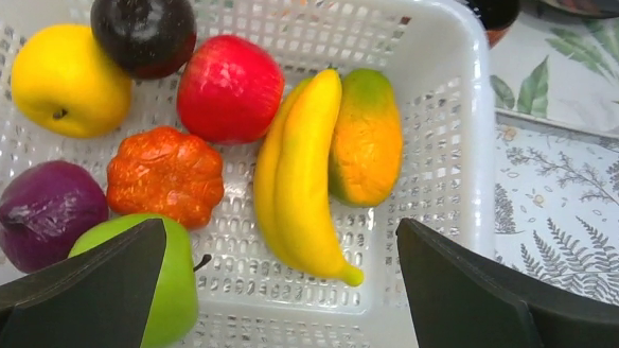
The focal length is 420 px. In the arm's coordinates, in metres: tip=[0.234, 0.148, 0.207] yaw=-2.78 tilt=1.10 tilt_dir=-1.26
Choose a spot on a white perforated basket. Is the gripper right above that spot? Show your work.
White perforated basket: pixel (284, 338)
Where the gripper would land: (258, 252)
Offset right in the image ≈ 0.019 m
Offset up in the image ≈ -0.063 m
Image right, in the arm's axes = (cos(yaw), sin(yaw)) = (cos(-2.78), sin(-2.78)) = (-0.935, -0.354)
Image up, in the arm's axes = (-sin(yaw), cos(yaw)) = (0.354, -0.935)
Move = offset right · image right + offset up · image up = 0.019 · (-0.935, -0.354) + (-0.063) · (0.354, -0.935) = (-0.040, 0.052) m
New position = tip + move = (0.234, 0.148) + (-0.040, 0.052) = (0.194, 0.200) m
Length of the move = √((-0.040)² + 0.052²) = 0.066 m
Lined up (within 0.02 m)? 0.066 ≥ 0.02, so no
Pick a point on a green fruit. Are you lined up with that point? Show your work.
Green fruit: pixel (173, 314)
Where the gripper would land: (258, 252)
Offset right in the image ≈ -0.048 m
Offset up in the image ≈ -0.037 m
Image right, in the arm's axes = (cos(yaw), sin(yaw)) = (cos(-2.78), sin(-2.78)) = (-0.935, -0.354)
Image up, in the arm's axes = (-sin(yaw), cos(yaw)) = (0.354, -0.935)
Move = offset right · image right + offset up · image up = -0.048 · (-0.935, -0.354) + (-0.037) · (0.354, -0.935) = (0.032, 0.052) m
New position = tip + move = (0.234, 0.148) + (0.032, 0.052) = (0.266, 0.200) m
Length of the move = √(0.032² + 0.052²) = 0.061 m
Lined up (within 0.02 m)? 0.061 ≥ 0.02, so no
